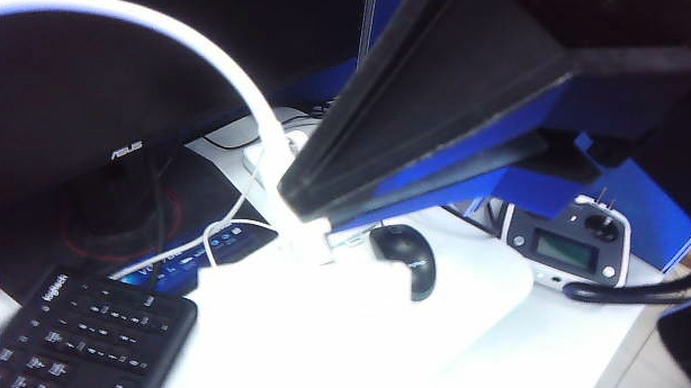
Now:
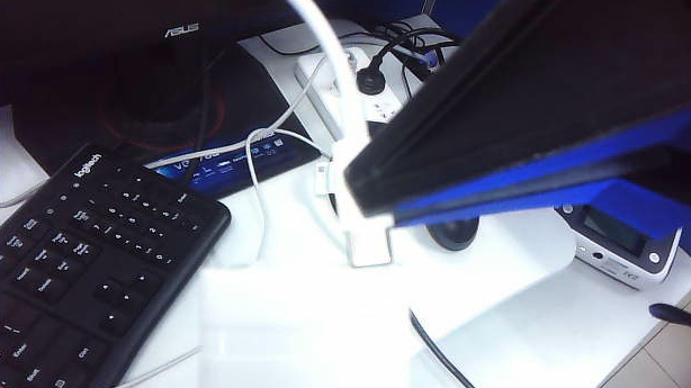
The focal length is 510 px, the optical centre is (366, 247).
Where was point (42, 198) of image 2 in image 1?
[15, 328]
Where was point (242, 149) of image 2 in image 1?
[202, 243]
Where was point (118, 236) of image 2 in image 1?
[92, 350]
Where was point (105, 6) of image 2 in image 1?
[50, 143]
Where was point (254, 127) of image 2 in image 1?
[211, 221]
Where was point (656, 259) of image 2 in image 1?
[611, 272]
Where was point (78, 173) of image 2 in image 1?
[47, 297]
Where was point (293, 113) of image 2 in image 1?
[245, 199]
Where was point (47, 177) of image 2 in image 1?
[18, 306]
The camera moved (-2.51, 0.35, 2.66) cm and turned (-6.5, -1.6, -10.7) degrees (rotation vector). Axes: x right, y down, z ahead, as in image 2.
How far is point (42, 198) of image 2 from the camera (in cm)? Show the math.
Match in image 1: (15, 328)
Lens distortion: small
With the camera's turn undone = (15, 328) rotated by (6.5, 1.6, 10.7) degrees = (34, 205)
Shift in x = 34 - 42 = -8 px, too small to triangulate
Depth by eye ≈ 41.9 cm
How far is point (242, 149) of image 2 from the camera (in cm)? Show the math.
Match in image 1: (202, 243)
Lens distortion: small
With the camera's turn undone = (202, 243) rotated by (6.5, 1.6, 10.7) degrees = (225, 156)
Shift in x = 225 - 242 = -17 px
Pixels from centre = 225 - 366 = -141 px
Depth = (focal length × move right - pixels from centre × move ahead) / shift = (510 × (-2.51) - (-141) × 2.66) / (-17) = (-1280.1 - (-375.06)) / (-17) = -905.04 / (-17) = 53.2 cm
